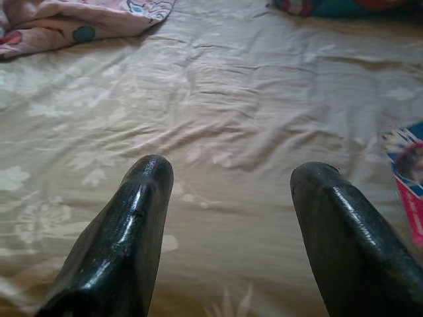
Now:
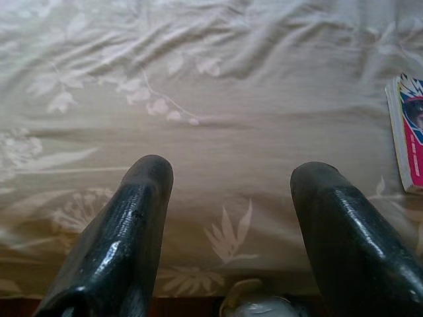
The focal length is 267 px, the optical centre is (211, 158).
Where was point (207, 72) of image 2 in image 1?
[219, 163]
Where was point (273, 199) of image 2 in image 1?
[270, 283]
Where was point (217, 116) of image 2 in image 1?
[225, 202]
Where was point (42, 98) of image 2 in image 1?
[79, 172]
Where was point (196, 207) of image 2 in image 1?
[200, 285]
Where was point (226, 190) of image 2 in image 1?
[228, 271]
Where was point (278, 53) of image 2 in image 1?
[280, 152]
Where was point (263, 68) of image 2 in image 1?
[267, 164]
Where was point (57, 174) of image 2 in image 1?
hidden
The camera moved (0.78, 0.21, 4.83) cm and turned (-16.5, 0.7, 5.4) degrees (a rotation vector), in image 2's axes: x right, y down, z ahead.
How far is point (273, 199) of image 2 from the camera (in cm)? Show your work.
Match in image 1: (270, 283)
Lens distortion: small
Corrected for the turn = (270, 283) rotated by (16.5, -0.7, -5.4) degrees = (269, 193)
Disparity in y = 193 - 199 = -6 px, too small to triangulate
Depth by eye ~ 26.2 cm
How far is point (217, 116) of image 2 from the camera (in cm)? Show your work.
Match in image 1: (225, 202)
Lens distortion: small
Corrected for the turn = (225, 202) rotated by (16.5, -0.7, -5.4) degrees = (222, 123)
Disparity in y = 123 - 116 = 7 px, too small to triangulate
Depth by eye ~ 29.8 cm
